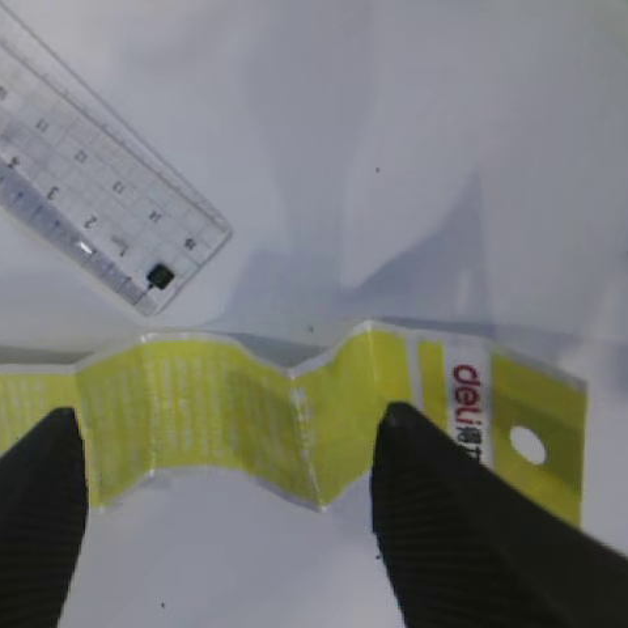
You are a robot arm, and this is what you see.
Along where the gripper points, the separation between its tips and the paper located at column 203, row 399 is 3.0 cm.
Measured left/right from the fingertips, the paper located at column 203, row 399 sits 0.5 cm left.
